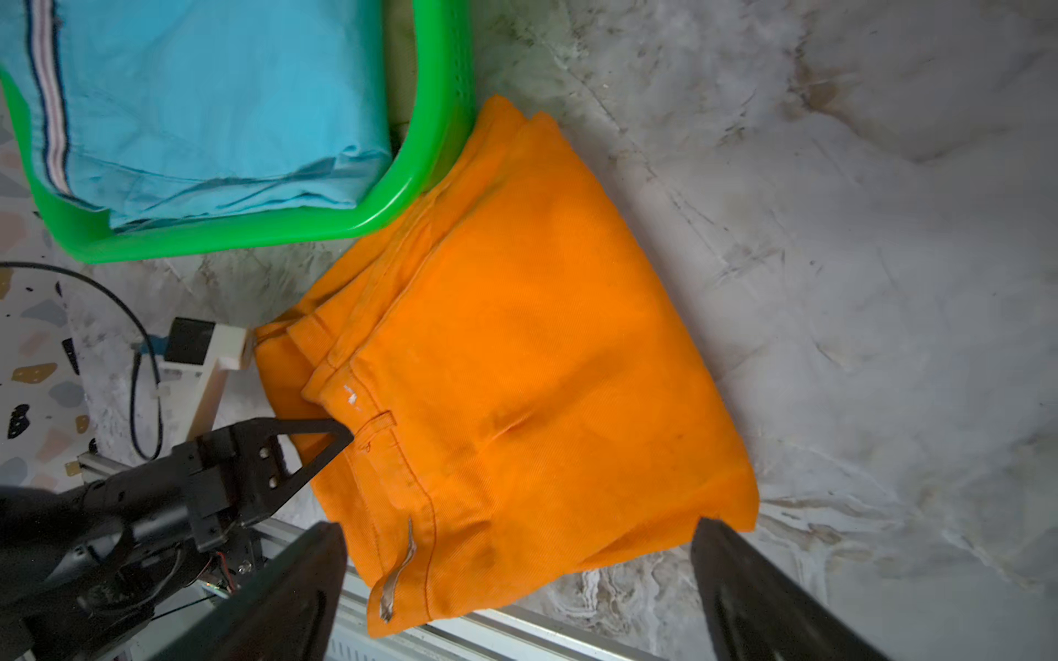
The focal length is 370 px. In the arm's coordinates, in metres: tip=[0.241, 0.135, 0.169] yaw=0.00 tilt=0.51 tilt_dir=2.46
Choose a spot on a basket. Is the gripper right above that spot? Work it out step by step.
Basket: pixel (442, 115)
Going straight down, the gripper lands at: (612, 394)
Error right in the picture ≈ -0.062 m
Error up in the picture ≈ 0.122 m
Picture right, in the arm's axes = (cos(yaw), sin(yaw)) = (cos(0.00), sin(0.00)) = (1.000, 0.000)
Picture up, in the arm's axes = (-sin(yaw), cos(yaw)) = (0.000, 1.000)
Move = error right × picture right + error up × picture up = -0.062 × (1.000, 0.000) + 0.122 × (0.000, 1.000) = (-0.062, 0.122) m
Target = tip + move = (0.241, 0.135) + (-0.062, 0.122) = (0.179, 0.257) m
Distance to move = √((-0.062)² + 0.122²) = 0.137 m
Lined up (within 0.02 m)? 0.137 ≥ 0.02, so no
